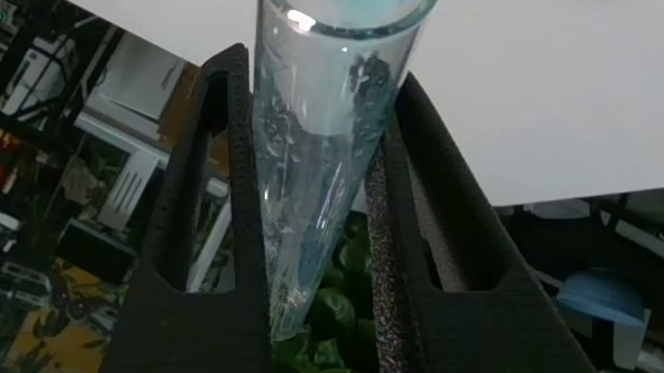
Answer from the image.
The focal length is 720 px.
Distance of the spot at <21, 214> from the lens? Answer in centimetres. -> I'd estimate 262.3 cm.
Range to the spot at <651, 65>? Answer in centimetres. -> The camera is 25.2 cm from the spot at <651, 65>.
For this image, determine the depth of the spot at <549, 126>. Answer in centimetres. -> Roughly 33.5 cm.
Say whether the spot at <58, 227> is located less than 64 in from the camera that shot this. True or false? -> False.
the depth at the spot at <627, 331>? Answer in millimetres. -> Estimated at 2363 mm.
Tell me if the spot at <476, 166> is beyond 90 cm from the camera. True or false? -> False.
